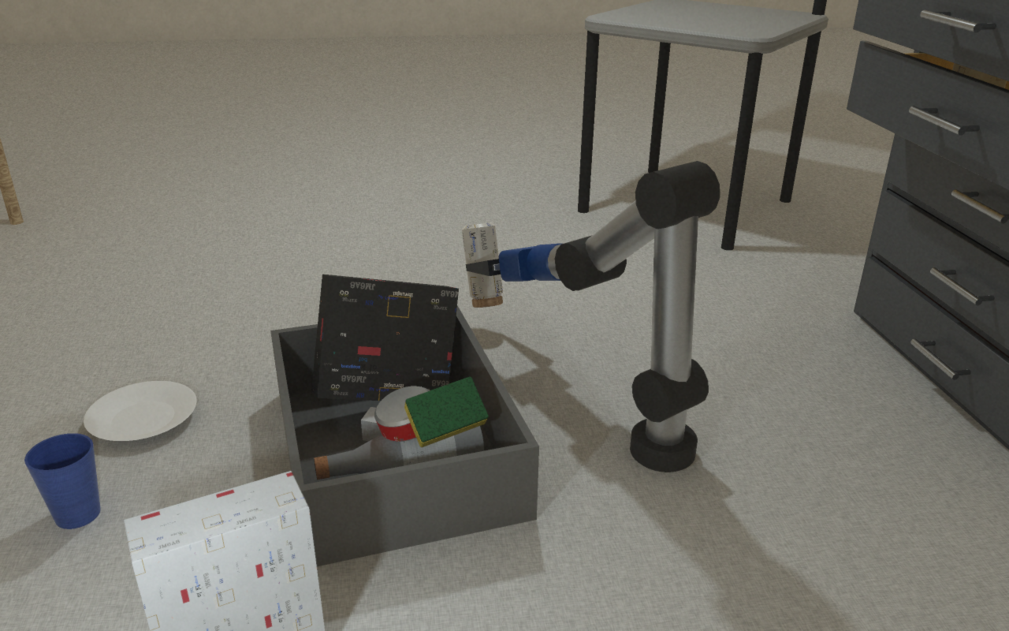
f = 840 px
The distance between the lens and point (776, 240) is 1.9 m.
The distance between the lens and the plate at (139, 411) is 1.3 m.
Seen from the camera, the jar at (476, 252) lies at a depth of 1.5 m.
The distance between the camera and the box at (381, 337) comes out to 1.3 m.
Between the box at (381, 337) and the jar at (476, 252), the distance is 0.3 m.
Of point (359, 402) and point (525, 443), the camera is closer to point (525, 443).
The picture puts point (441, 143) at a depth of 2.6 m.
The estimated depth of the sponge at (445, 412) from the camera is 1.1 m.
